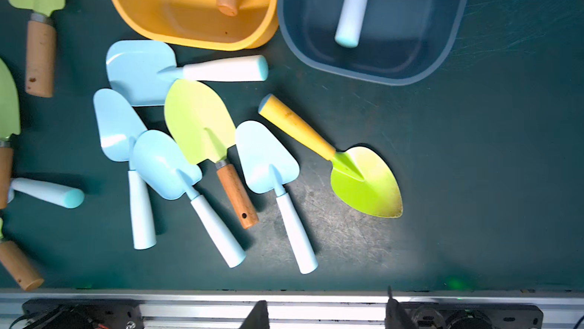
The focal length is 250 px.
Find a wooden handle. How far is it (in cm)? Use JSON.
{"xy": [228, 175], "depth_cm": 32.0}
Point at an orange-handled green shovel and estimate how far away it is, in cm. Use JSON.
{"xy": [364, 184], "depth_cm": 32.7}
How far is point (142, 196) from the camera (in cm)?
34.0
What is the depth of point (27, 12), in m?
0.304
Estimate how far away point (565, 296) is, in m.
0.352
